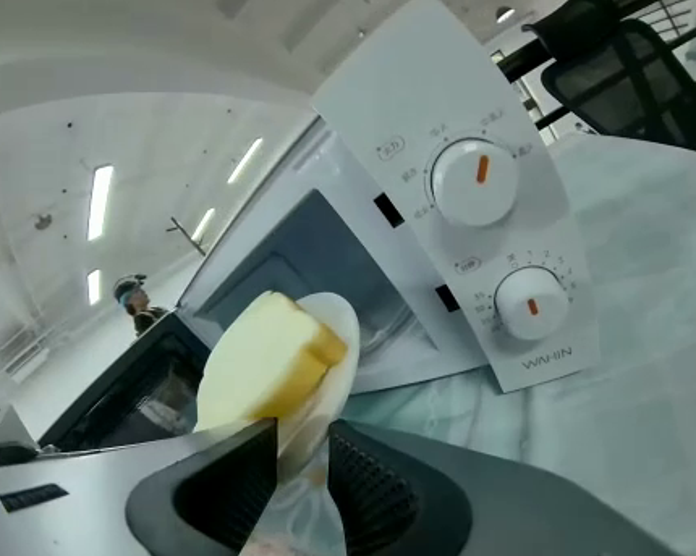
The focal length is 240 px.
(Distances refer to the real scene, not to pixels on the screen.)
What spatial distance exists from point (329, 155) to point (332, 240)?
313 mm

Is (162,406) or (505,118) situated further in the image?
(162,406)

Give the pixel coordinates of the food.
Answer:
[254,361]

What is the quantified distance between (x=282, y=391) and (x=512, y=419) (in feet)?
0.566

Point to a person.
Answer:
(138, 307)

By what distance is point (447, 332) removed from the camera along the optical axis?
193 mm

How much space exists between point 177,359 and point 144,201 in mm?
4450

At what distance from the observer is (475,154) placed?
9.2 centimetres

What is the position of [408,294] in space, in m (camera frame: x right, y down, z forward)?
(0.047, 0.013, 0.187)

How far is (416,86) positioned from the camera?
0.301 ft

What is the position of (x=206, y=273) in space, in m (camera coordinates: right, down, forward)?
(-0.156, -0.006, 0.244)

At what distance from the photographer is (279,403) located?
0.108 m

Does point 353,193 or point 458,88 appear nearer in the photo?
point 458,88

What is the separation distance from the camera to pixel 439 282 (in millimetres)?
170

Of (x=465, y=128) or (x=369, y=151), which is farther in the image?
(x=369, y=151)

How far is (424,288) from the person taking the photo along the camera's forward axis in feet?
0.585

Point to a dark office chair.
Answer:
(620, 60)

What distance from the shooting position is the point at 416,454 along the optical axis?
0.219 ft

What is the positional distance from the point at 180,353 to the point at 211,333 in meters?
0.054

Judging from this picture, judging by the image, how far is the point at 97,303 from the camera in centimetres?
325.2

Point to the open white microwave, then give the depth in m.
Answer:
[476,241], 0.119 m
